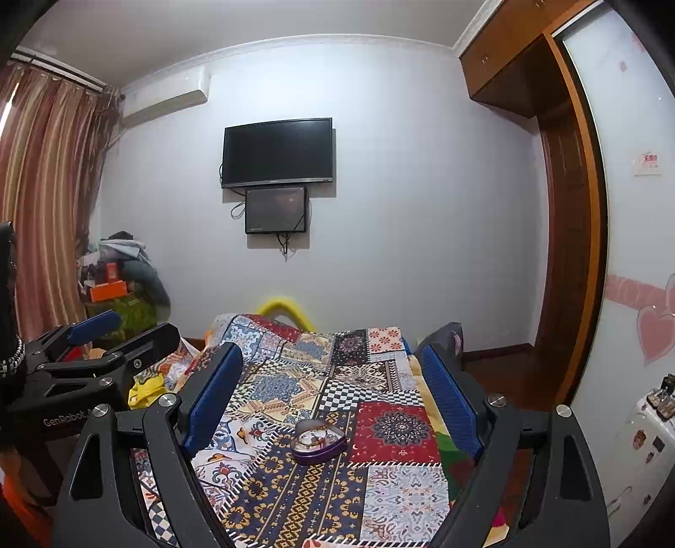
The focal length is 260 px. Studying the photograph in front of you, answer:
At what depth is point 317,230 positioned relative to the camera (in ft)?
5.35

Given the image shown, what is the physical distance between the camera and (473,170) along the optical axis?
60.05 inches

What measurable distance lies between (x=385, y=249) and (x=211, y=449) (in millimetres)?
1493

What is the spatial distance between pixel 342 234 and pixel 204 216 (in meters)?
0.96

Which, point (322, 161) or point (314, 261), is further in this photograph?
point (314, 261)

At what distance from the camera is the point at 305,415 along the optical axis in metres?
0.51

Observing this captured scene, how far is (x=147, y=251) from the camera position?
1.67 m

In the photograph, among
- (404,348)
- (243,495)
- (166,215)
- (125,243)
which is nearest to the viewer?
(243,495)

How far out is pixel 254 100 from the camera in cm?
147.9

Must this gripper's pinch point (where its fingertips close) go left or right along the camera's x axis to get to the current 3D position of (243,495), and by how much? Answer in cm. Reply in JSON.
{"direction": "left", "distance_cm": 12.4}

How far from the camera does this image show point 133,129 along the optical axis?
4.920ft

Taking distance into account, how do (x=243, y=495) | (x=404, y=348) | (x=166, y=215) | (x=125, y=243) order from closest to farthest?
(x=243, y=495) < (x=404, y=348) < (x=125, y=243) < (x=166, y=215)

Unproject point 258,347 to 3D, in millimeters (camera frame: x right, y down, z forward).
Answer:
(-244, 239, 856)

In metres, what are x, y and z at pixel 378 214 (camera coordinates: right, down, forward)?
(0.311, -0.410, 1.603)

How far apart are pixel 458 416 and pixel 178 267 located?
199.0cm

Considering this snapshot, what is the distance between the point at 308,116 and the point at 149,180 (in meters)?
1.31

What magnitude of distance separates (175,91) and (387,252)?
2.01 meters

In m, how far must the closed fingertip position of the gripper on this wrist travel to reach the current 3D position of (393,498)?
0.32

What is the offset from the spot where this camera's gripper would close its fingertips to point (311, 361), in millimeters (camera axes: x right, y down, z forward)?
(-61, 245, 728)

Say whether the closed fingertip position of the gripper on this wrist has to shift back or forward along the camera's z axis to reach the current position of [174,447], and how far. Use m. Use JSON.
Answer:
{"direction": "back", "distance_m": 0.077}

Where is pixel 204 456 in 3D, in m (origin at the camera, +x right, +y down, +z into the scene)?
(-0.207, 0.294, 0.321)

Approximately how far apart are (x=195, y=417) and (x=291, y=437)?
45.9 centimetres

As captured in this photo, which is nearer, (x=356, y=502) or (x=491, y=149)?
(x=356, y=502)

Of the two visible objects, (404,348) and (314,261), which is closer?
(404,348)

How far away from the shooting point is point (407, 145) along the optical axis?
151.6cm

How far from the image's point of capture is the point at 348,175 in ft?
5.14

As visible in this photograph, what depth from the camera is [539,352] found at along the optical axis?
5.202ft
